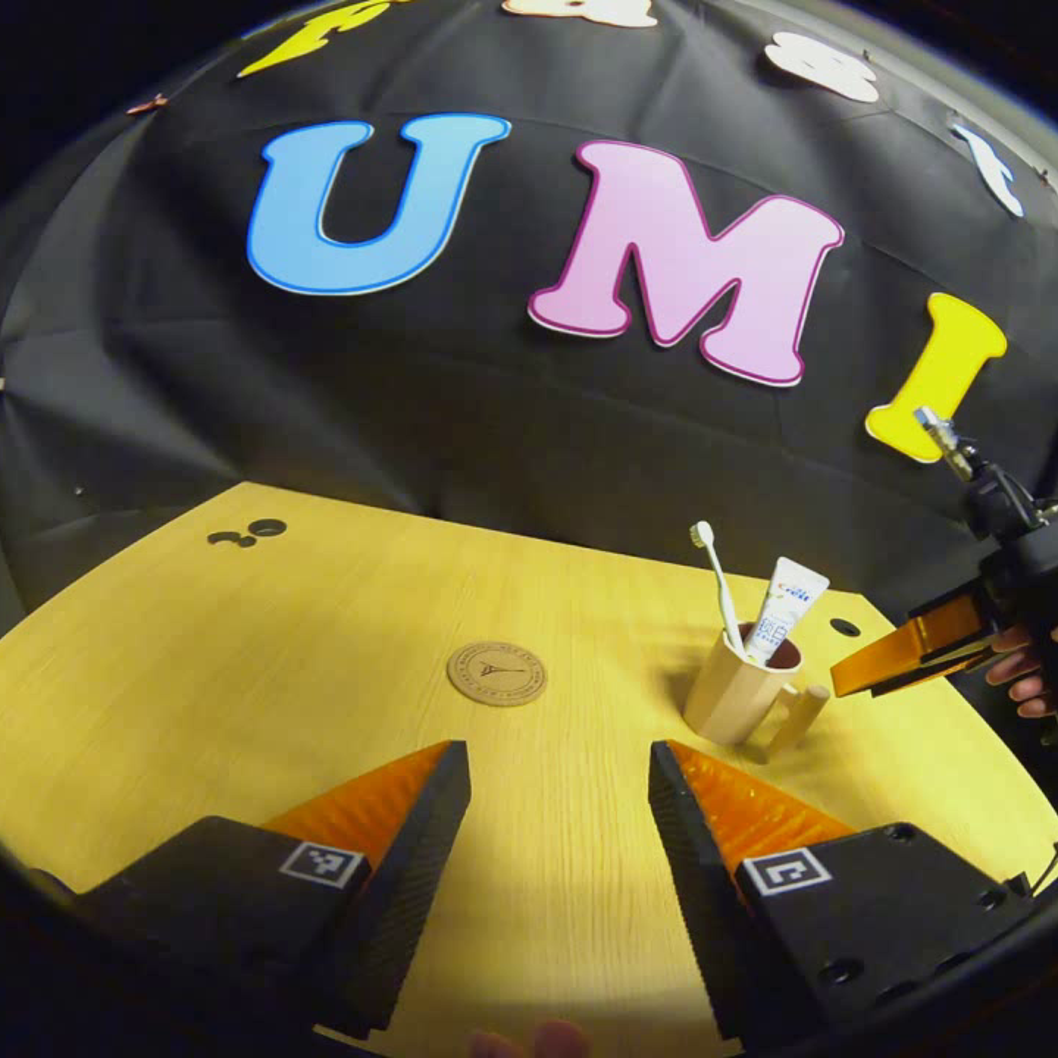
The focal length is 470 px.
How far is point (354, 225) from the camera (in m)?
0.399
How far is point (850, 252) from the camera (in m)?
0.427
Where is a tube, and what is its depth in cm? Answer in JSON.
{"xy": [783, 607], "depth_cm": 37.6}
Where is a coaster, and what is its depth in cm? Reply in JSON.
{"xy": [497, 672], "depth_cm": 39.8}
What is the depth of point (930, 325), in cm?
46.3
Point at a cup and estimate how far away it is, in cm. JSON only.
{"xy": [733, 689], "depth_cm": 34.8}
